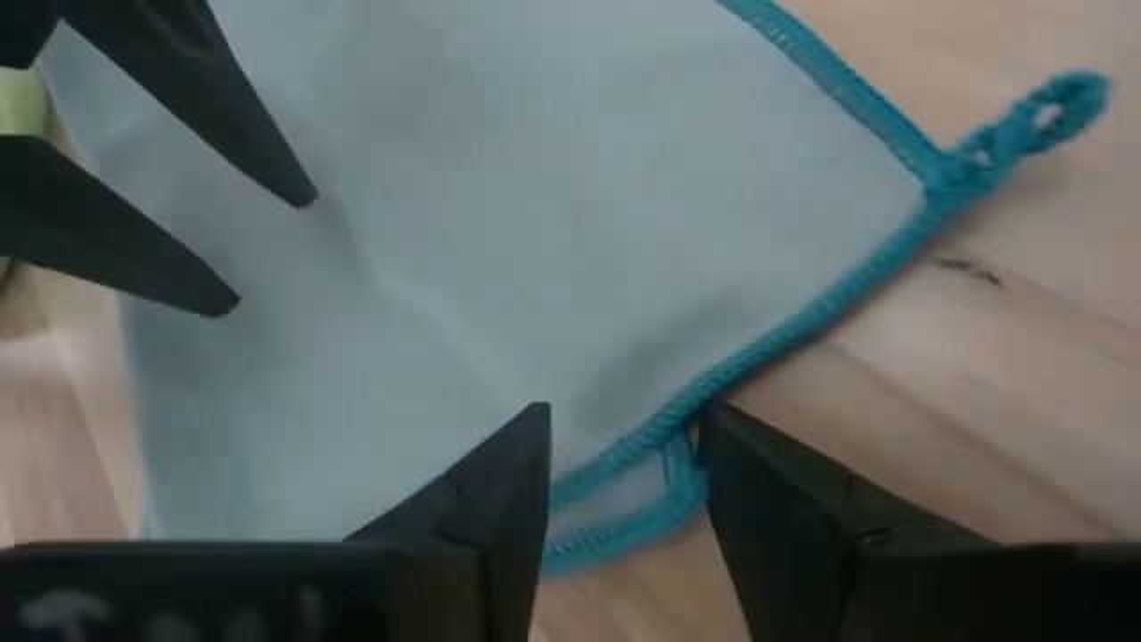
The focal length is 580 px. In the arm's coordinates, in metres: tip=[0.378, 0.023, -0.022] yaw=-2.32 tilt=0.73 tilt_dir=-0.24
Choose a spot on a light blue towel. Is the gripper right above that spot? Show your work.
Light blue towel: pixel (628, 186)
Where the gripper would land: (627, 421)
Error right in the picture ≈ 0.003 m
Error up in the picture ≈ 0.045 m
Picture right, in the arm's axes = (cos(yaw), sin(yaw)) = (cos(-2.32), sin(-2.32)) = (-0.681, -0.732)
Picture up, in the arm's axes = (-sin(yaw), cos(yaw)) = (0.732, -0.681)
Move = error right × picture right + error up × picture up = 0.003 × (-0.681, -0.732) + 0.045 × (0.732, -0.681) = (0.031, -0.033) m
Goal = tip + move = (0.378, 0.023) + (0.031, -0.033) = (0.409, -0.010) m
Length of the move = √(0.031² + (-0.033)²) = 0.045 m
Lined up (within 0.02 m)? 0.045 ≥ 0.02, so no
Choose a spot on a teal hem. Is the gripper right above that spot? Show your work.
Teal hem: pixel (960, 175)
Where the gripper would land: (627, 421)
Error right in the picture ≈ 0.058 m
Error up in the picture ≈ 0.035 m
Picture right, in the arm's axes = (cos(yaw), sin(yaw)) = (cos(-2.32), sin(-2.32)) = (-0.681, -0.732)
Picture up, in the arm's axes = (-sin(yaw), cos(yaw)) = (0.732, -0.681)
Move = error right × picture right + error up × picture up = 0.058 × (-0.681, -0.732) + 0.035 × (0.732, -0.681) = (-0.014, -0.066) m
Goal = tip + move = (0.378, 0.023) + (-0.014, -0.066) = (0.364, -0.043) m
Length of the move = √((-0.014)² + (-0.066)²) = 0.067 m
Lined up (within 0.02 m)? 0.067 ≥ 0.02, so no
